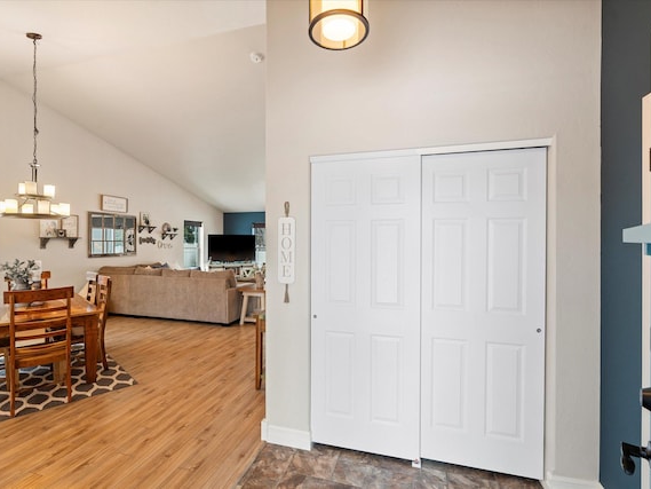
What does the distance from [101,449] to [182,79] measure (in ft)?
14.6

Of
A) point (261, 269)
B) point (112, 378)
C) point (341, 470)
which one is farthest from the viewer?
point (261, 269)

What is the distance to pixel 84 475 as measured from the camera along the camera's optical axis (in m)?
1.96

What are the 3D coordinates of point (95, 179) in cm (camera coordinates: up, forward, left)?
(126, 638, 445)

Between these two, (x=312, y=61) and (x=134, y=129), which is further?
(x=134, y=129)

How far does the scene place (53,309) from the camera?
2841mm

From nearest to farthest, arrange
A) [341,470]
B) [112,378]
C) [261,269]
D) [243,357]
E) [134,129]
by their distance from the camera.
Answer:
[341,470] < [112,378] < [243,357] < [134,129] < [261,269]

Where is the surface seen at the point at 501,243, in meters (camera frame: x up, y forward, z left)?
(0.01, 2.01, -1.03)

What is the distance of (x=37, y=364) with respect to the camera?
8.87 ft

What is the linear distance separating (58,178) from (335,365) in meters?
6.15

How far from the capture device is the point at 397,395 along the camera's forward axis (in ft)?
7.08

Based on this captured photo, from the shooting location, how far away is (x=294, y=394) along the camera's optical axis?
2.34m

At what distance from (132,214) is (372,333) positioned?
6833 millimetres

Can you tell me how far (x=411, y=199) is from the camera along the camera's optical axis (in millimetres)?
2113

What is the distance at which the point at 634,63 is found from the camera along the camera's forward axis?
1.55 meters

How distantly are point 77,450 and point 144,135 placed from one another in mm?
5584

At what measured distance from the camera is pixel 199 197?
9.31 metres

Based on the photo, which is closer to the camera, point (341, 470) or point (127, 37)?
point (341, 470)

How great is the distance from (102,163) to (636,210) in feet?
25.5

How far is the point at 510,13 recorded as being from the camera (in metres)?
1.96

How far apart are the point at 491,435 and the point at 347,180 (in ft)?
5.87

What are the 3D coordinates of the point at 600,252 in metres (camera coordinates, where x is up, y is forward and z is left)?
(-0.04, 1.87, -1.49)

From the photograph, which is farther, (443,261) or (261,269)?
(261,269)
